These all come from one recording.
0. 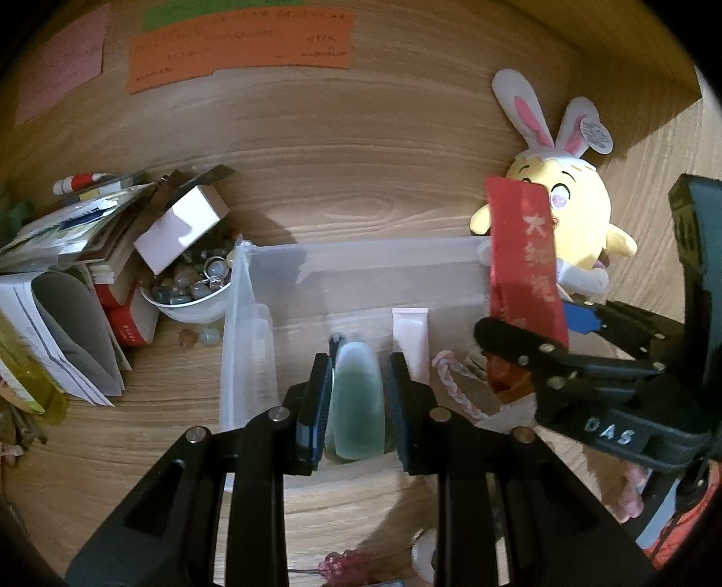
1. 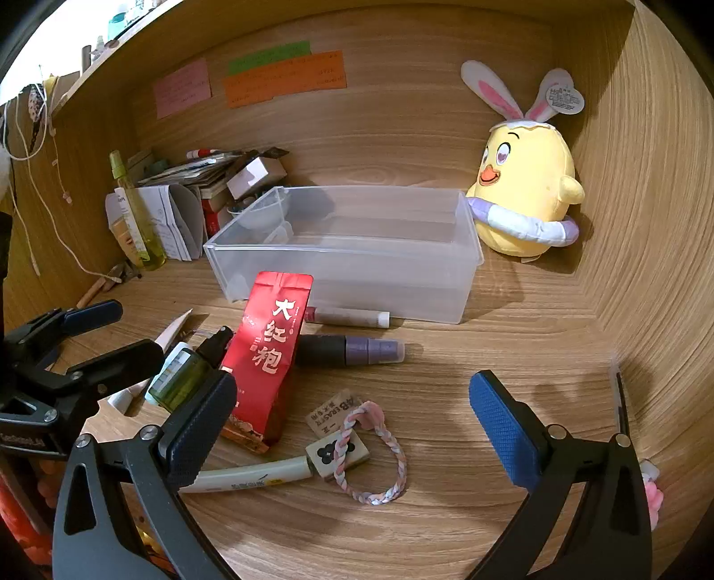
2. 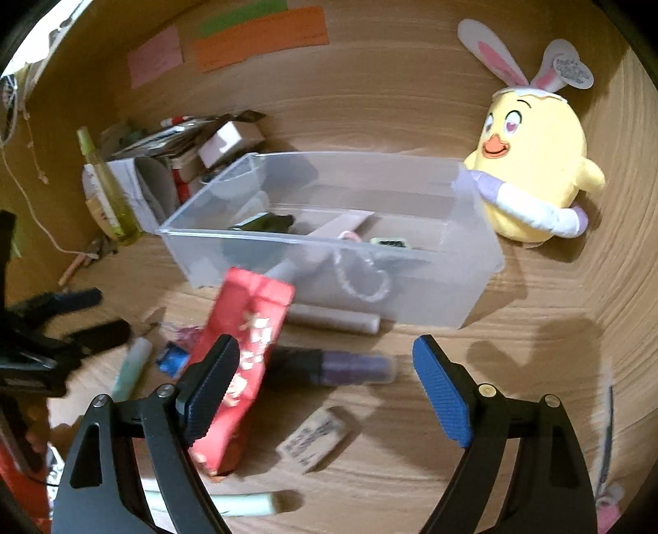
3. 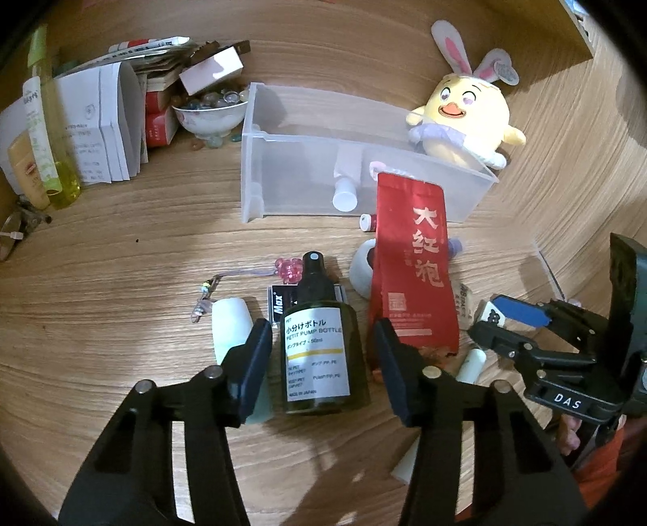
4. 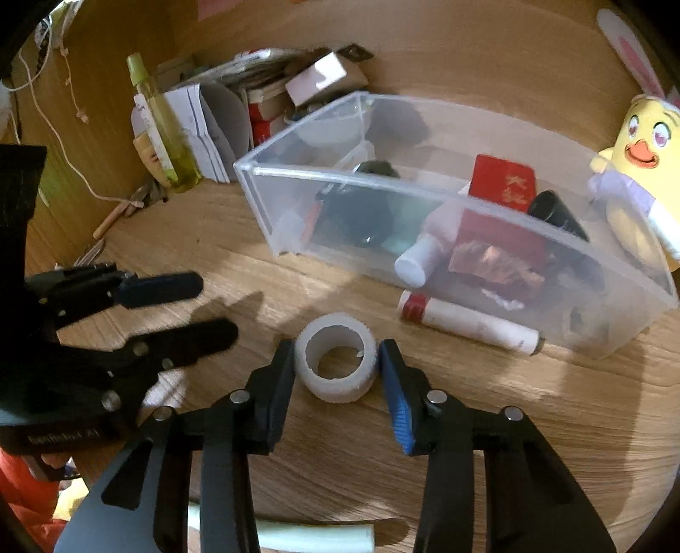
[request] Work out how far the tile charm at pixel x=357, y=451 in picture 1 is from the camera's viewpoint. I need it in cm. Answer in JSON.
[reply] {"value_cm": 15.2}
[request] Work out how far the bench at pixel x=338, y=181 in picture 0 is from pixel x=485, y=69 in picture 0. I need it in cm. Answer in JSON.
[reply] {"value_cm": 22.1}
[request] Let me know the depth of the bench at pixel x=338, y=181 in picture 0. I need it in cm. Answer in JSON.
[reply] {"value_cm": 26.9}
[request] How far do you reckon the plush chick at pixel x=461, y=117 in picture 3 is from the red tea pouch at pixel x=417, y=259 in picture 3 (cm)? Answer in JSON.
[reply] {"value_cm": 28.9}
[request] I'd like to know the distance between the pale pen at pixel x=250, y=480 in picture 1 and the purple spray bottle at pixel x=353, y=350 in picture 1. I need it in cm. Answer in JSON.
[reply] {"value_cm": 12.2}
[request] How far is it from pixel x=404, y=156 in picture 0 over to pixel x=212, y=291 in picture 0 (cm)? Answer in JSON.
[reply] {"value_cm": 23.0}
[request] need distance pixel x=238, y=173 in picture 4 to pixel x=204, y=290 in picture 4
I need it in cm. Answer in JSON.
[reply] {"value_cm": 9.5}
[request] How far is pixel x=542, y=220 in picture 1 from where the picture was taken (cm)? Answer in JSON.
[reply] {"value_cm": 23.4}
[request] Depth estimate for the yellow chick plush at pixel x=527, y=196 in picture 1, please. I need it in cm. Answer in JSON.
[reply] {"value_cm": 23.5}
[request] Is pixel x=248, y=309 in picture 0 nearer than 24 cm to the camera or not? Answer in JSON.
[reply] {"value": true}
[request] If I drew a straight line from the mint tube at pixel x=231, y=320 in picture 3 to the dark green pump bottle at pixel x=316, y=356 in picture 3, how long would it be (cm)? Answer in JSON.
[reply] {"value_cm": 5.6}
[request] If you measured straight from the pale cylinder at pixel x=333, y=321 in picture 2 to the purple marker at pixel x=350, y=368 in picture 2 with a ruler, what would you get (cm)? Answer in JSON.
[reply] {"value_cm": 4.4}
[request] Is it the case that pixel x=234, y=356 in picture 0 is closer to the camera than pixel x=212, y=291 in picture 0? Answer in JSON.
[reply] {"value": true}
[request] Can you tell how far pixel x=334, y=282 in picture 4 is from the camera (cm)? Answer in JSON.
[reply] {"value_cm": 17.1}
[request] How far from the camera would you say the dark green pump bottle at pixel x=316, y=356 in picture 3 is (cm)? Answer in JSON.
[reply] {"value_cm": 10.1}
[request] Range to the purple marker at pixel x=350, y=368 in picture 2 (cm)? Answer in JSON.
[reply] {"value_cm": 14.7}
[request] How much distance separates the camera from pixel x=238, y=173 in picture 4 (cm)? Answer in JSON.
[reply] {"value_cm": 13.8}
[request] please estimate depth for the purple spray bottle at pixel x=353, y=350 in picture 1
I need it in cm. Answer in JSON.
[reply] {"value_cm": 20.9}
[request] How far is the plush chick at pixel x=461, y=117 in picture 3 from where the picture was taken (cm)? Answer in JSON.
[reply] {"value_cm": 28.2}
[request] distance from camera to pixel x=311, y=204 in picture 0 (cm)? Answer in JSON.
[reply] {"value_cm": 27.7}
